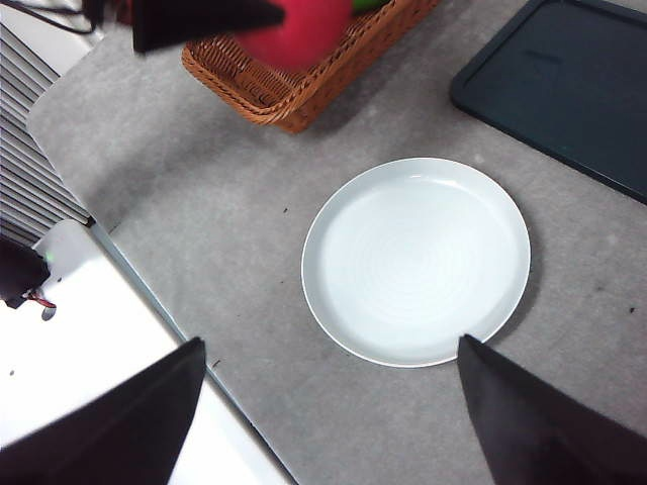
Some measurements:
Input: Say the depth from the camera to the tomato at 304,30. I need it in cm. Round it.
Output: Around 29cm.
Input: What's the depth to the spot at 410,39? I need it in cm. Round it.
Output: 50cm, roughly.
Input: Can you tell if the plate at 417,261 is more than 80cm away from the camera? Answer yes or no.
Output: no
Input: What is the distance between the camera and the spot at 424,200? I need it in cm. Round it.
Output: Roughly 41cm.
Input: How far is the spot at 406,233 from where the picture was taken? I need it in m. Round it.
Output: 0.40m or so.
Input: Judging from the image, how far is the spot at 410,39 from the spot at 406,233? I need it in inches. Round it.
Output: 9in
